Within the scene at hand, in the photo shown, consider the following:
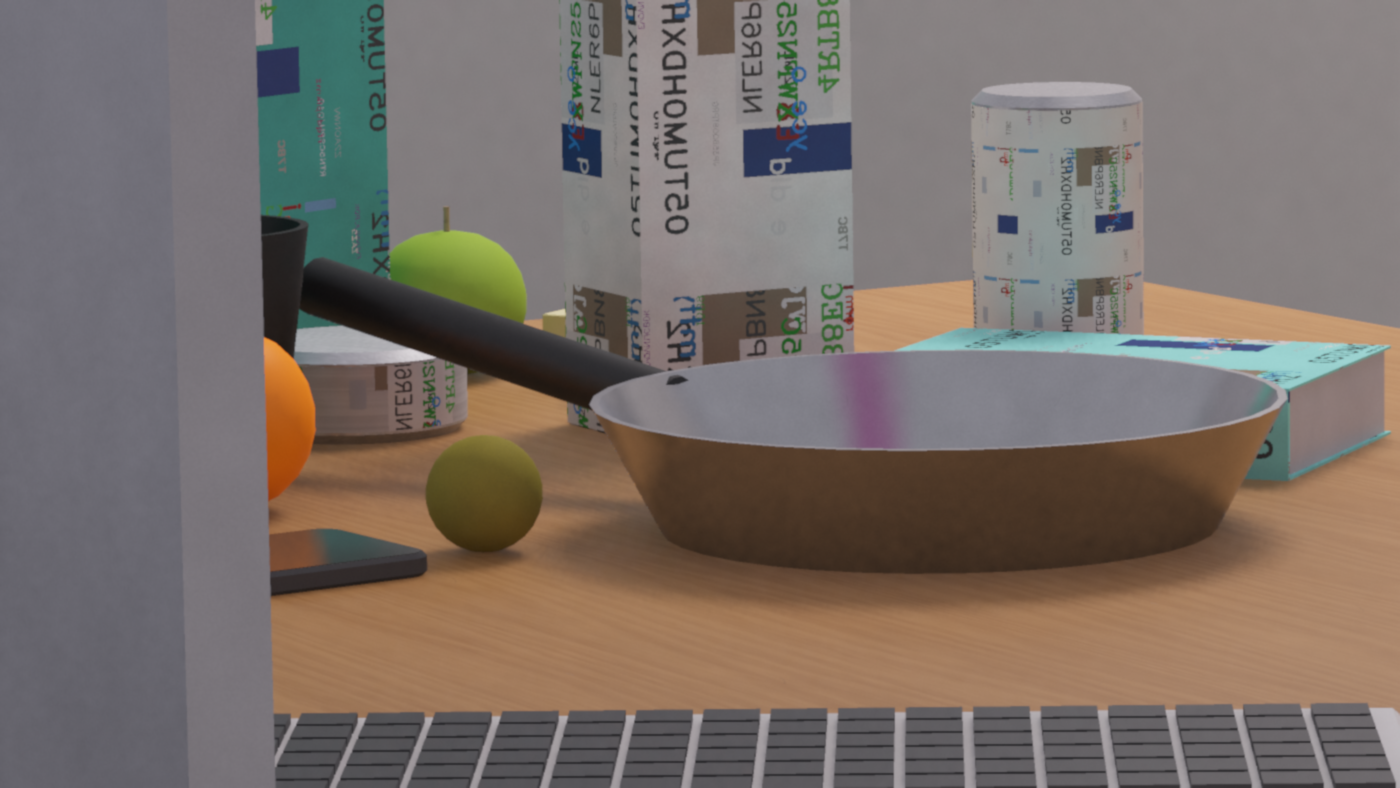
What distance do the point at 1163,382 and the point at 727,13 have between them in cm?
24.0

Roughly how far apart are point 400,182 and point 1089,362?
156.38 inches

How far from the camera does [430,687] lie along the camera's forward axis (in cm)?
197.6

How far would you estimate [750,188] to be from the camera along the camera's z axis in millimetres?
2459

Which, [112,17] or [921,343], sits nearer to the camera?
[112,17]

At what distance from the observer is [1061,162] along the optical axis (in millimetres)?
2499

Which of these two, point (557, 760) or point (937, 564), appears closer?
point (557, 760)

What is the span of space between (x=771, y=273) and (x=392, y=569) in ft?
1.14

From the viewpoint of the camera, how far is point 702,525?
219.3cm

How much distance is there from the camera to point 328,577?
2.15 meters

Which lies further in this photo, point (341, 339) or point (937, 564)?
point (341, 339)

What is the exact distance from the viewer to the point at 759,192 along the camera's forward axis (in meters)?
2.46

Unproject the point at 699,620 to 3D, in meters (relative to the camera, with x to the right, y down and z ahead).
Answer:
(0.000, 0.072, 2.082)

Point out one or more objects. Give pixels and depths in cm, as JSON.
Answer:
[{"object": "can", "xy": [1058, 208], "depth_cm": 250.2}, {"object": "pan", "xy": [875, 410], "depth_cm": 235.4}]

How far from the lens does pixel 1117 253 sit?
8.242 ft

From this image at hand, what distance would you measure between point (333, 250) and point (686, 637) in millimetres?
560

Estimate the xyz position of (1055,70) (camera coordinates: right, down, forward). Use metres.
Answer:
(0.311, -0.283, 5.709)

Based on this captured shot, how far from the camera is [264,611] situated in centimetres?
136.7
